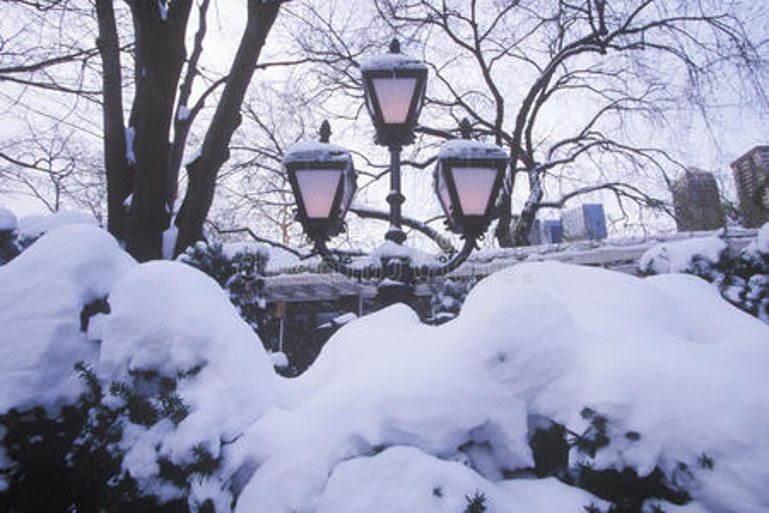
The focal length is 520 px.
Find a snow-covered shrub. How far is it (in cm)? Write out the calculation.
Location: (234, 276)
Endpoints: (197, 243), (265, 306)
Span in the image = √((265 − 197)² + (306 − 243)²) = 93 px
Physical span ≈ 66.2 cm
Distance = focal length × physical span ÷ span in the image = 520 × 66.2 ÷ 93 = 370.2 cm
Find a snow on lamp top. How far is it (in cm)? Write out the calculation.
Location: (316, 153)
Endpoints: (286, 153), (349, 153)
Span in the image = 349 − 286 = 63 px
Physical span ≈ 41.2 cm
Distance = focal length × physical span ÷ span in the image = 520 × 41.2 ÷ 63 = 340.1 cm
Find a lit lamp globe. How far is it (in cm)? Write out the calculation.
Location: (320, 185)
Endpoints: (322, 130), (327, 238)
Span in the image = √((327 − 322)² + (238 − 130)²) = 108 px
Physical span ≈ 70.5 cm
Distance = focal length × physical span ÷ span in the image = 520 × 70.5 ÷ 108 = 339.4 cm
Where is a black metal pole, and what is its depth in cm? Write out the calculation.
Location: (395, 233)
Endpoints: (393, 144), (397, 301)
Span in the image = √((397 − 393)² + (301 − 144)²) = 157 px
Physical span ≈ 101.8 cm
Distance = focal length × physical span ÷ span in the image = 520 × 101.8 ÷ 157 = 337.2 cm
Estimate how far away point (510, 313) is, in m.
1.830
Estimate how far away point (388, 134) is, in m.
3.671
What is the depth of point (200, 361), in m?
1.901
